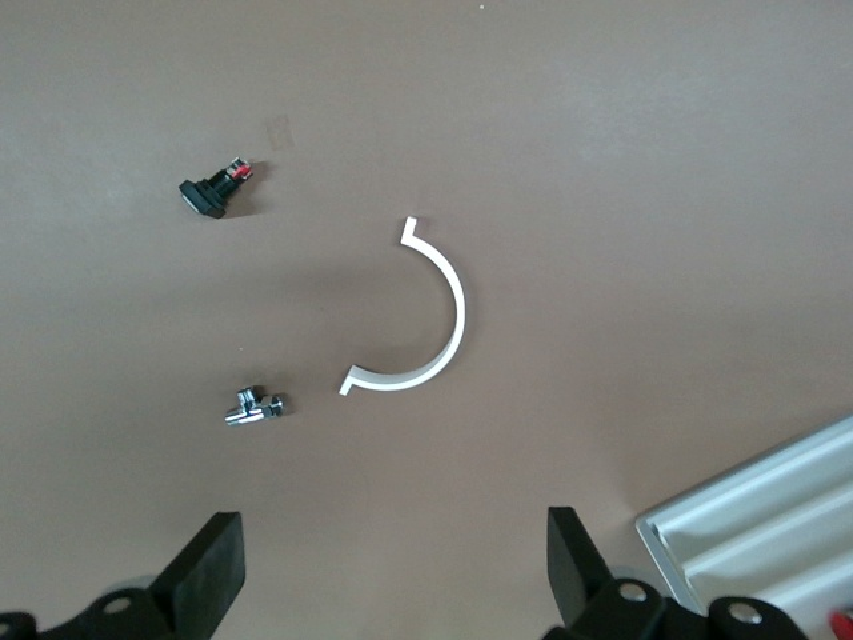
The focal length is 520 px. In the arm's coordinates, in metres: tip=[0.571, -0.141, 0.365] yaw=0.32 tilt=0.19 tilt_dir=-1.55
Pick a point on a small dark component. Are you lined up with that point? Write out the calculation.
Small dark component: at (208, 194)
Spot straight below the gripper: (440, 288)
Gap right in the picture: about -0.208 m
Gap up in the picture: about 0.097 m
Picture right, in the arm's axes = (cos(yaw), sin(yaw)) = (cos(0.32), sin(0.32)) = (0.949, 0.315)
Picture up, in the arm's axes = (-sin(yaw), cos(yaw)) = (-0.315, 0.949)
Move = gap right * picture right + gap up * picture up = -0.208 * (0.949, 0.315) + 0.097 * (-0.315, 0.949) = (-0.228, 0.027) m
New position = tip + move = (0.571, -0.141) + (-0.228, 0.027) = (0.343, -0.114) m
Distance to move = sqrt((-0.228)^2 + 0.027^2) = 0.230 m
Lined up (within 0.02 m)? 0.230 >= 0.02, so no
